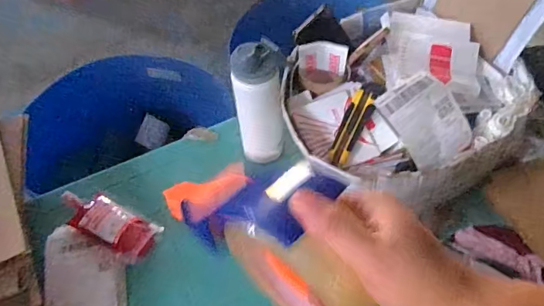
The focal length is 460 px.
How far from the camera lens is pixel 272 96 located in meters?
0.725

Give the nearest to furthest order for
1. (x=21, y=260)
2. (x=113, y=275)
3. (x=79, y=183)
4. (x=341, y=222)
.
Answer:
1. (x=341, y=222)
2. (x=21, y=260)
3. (x=113, y=275)
4. (x=79, y=183)

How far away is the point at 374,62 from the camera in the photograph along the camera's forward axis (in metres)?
0.771

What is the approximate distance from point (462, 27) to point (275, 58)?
0.335 metres

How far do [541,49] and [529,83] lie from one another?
192mm

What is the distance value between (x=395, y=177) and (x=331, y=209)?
1.308ft

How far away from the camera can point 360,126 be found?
2.394 ft

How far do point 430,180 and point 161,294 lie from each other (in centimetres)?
43.3

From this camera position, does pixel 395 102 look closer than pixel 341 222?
No

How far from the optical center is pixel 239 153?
2.987 feet

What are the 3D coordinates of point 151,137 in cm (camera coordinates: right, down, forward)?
(-41.4, -5.5, 157.7)

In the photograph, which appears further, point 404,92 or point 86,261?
point 86,261

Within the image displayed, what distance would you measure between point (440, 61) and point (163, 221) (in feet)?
1.735

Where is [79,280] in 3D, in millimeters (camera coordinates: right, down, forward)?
(-295, 195, 704)

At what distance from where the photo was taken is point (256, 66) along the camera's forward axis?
664mm

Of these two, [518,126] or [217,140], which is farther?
[217,140]

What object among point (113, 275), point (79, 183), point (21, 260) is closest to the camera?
point (21, 260)

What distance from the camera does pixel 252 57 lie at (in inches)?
25.56

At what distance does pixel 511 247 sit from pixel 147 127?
1190mm

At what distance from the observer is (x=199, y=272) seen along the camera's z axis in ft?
2.316

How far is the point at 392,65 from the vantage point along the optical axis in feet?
2.469

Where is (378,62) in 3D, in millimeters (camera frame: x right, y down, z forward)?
(178, -152, 766)

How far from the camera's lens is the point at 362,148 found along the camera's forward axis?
0.720 metres
